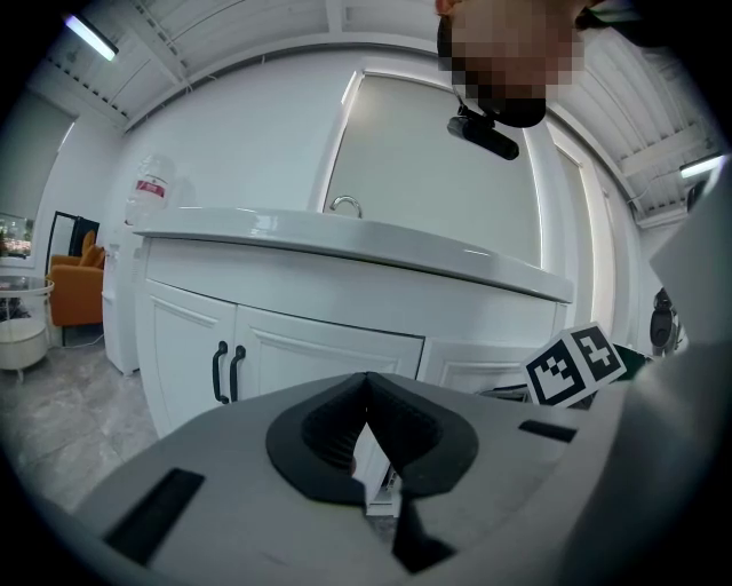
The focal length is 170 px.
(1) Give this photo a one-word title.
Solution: Countertop
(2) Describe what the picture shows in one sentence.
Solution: A wide-angle view past a gripper with dark jaws shows a white cabinet with a countertop and a tap, a person's blurred face at the top, and a block with black-and-white markers on the right.
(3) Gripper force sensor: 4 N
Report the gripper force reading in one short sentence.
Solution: The gripper force sensor reads 4 N.
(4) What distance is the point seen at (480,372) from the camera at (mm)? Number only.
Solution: 232
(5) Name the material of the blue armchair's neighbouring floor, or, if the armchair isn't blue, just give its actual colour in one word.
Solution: Orange
